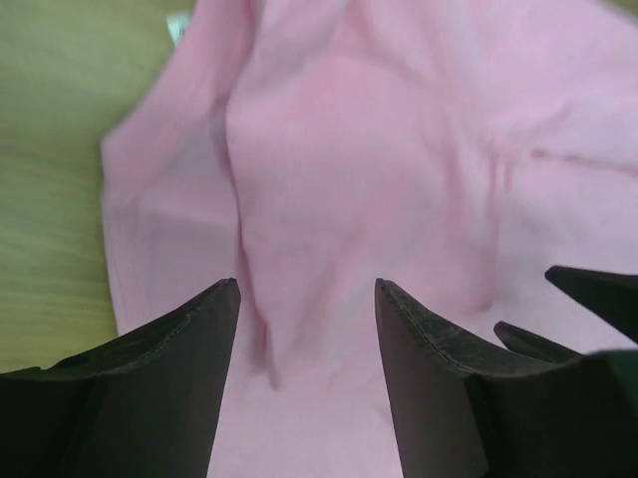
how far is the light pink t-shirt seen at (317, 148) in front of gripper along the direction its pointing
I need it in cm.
9.4 cm.

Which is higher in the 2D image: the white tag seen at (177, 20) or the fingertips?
The white tag seen at (177, 20).

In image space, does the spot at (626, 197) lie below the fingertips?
No.

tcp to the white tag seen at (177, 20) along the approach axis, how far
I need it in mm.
106 mm.

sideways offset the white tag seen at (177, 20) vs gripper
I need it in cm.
Left: 5.8 cm.

